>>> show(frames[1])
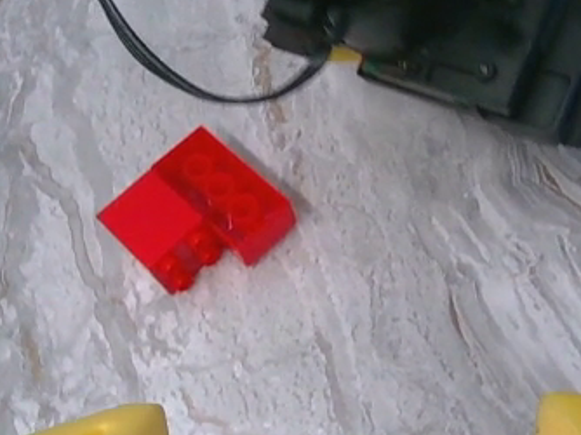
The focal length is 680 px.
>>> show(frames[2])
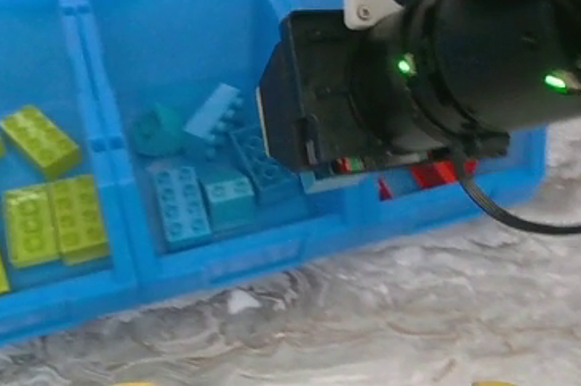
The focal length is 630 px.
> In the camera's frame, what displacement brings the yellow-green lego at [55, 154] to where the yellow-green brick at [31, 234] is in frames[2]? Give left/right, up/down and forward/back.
Left 0.2 centimeters; down 5.8 centimeters; back 3.7 centimeters.
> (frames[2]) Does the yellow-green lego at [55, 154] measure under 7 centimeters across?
Yes.
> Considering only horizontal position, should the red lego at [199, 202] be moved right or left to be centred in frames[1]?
Right.
